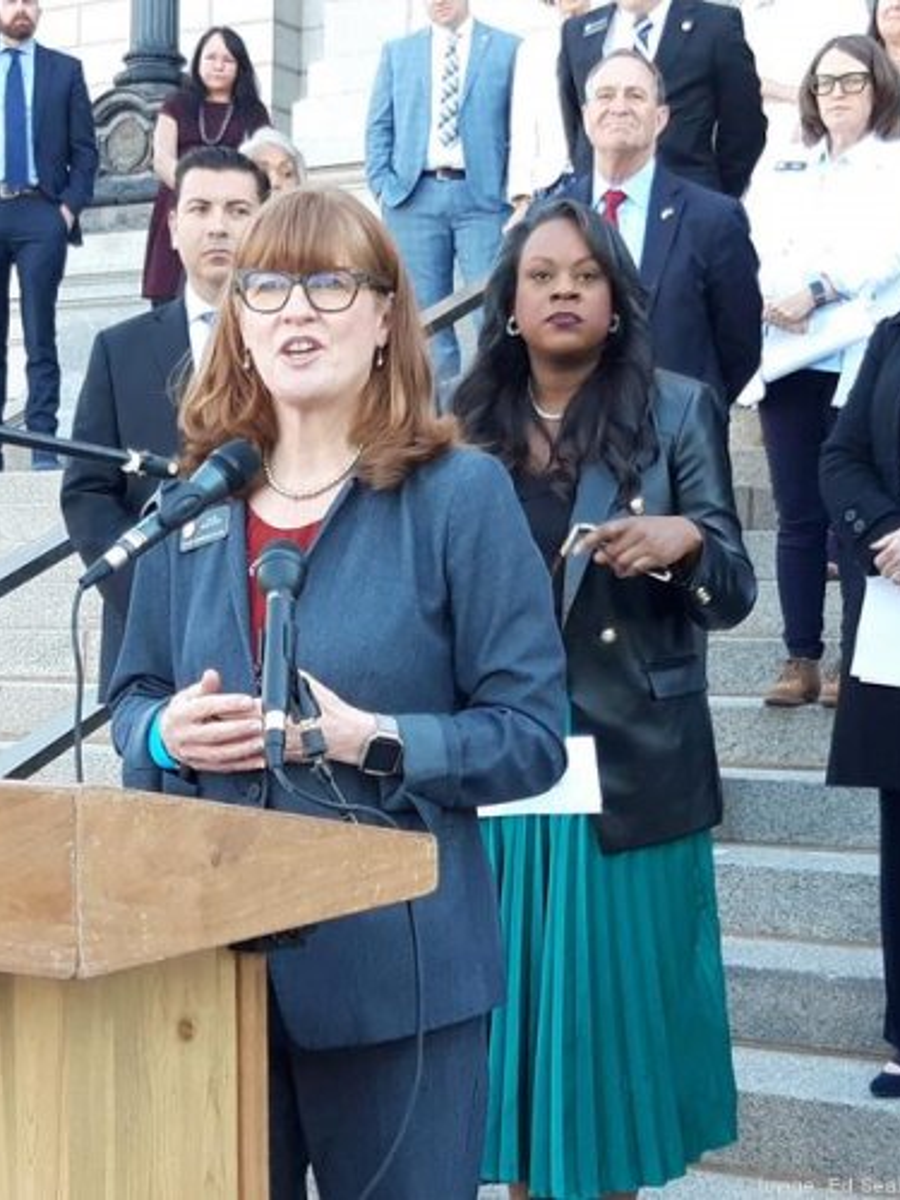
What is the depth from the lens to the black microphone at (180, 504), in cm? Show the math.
Edge pixels: (79, 582), (258, 458)
Real span across the line of sight ≈ 26.8 cm
Apparent span = √((258 − 79)² + (582 − 458)²) = 218 px
Focal length ≈ 2210 px
Distance = focal length × real span / apparent span = 2210 × 26.8 / 218 = 271.7 cm
